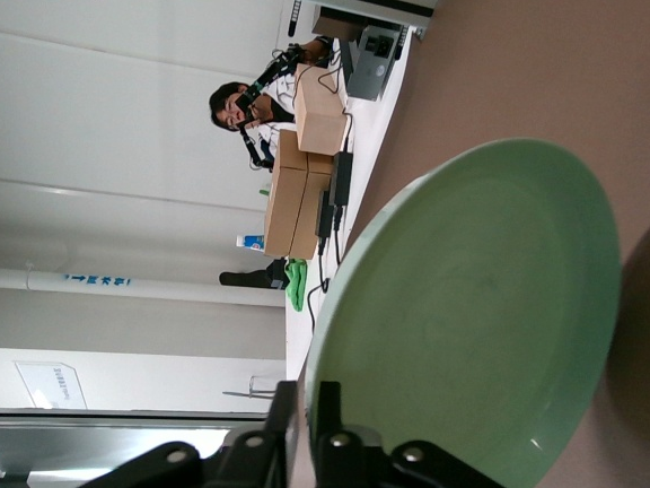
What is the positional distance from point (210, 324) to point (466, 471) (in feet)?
9.299

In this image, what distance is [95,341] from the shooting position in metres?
2.588

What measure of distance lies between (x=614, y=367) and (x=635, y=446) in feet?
0.123

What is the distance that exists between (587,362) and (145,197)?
252.1cm

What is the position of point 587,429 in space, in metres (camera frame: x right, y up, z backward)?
(0.146, -0.103, -0.239)

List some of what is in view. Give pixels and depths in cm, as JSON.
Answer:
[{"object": "green plate", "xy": [476, 317], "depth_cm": 18.6}]

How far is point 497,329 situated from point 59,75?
7.849 ft

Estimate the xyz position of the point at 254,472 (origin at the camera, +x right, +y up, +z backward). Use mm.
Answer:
(-17, -54, -103)

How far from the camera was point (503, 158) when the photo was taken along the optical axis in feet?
0.515

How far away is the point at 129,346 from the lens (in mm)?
2611

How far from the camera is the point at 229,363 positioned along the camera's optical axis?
2.699 metres

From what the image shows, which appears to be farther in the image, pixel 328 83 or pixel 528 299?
pixel 328 83

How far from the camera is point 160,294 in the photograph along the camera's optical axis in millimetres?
2771

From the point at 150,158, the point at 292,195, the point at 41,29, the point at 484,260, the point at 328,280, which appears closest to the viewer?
the point at 484,260

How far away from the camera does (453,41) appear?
0.448m

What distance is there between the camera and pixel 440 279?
0.566 feet

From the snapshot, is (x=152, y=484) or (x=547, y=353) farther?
(x=547, y=353)

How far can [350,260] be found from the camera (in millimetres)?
147
